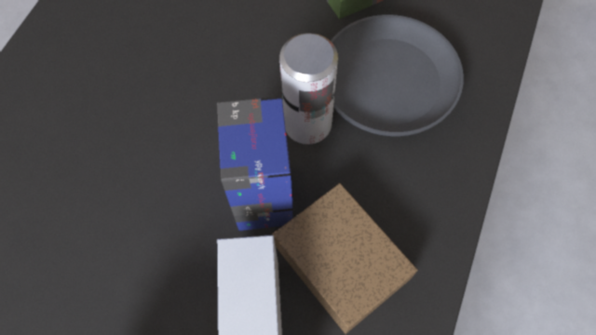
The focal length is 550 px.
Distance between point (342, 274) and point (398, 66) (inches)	10.5
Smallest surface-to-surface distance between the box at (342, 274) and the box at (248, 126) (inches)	0.2
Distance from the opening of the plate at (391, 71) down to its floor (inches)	0.7
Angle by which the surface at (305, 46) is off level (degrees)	0
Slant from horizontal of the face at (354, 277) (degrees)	0
